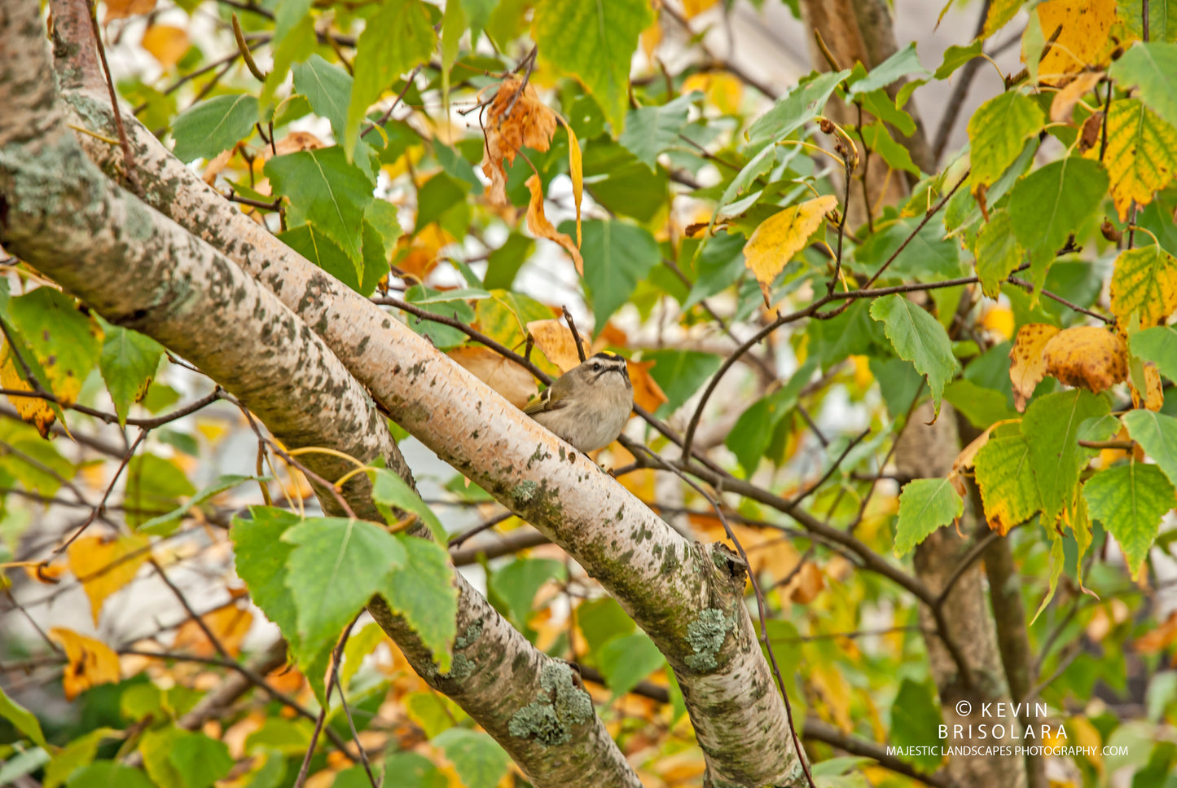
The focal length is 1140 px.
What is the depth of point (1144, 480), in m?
0.509
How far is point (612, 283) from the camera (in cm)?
80.6
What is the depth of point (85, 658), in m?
0.874
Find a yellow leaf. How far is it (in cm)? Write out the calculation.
Pixel: (783, 238)
Edge pixels: (753, 272), (825, 195)
Apparent size = √((825 − 753)² + (272 − 195)²) = 105 px
Real size ≈ 5.2 cm
Depth = focal length × real size / apparent size = 1140 × 5.2 / 105 = 56.5 cm
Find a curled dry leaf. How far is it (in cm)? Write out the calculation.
Pixel: (513, 131)
Edge pixels: (491, 201), (529, 82)
Apparent size = √((529 − 491)² + (201 − 82)²) = 125 px
Real size ≈ 6.7 cm
Depth = focal length × real size / apparent size = 1140 × 6.7 / 125 = 61.1 cm
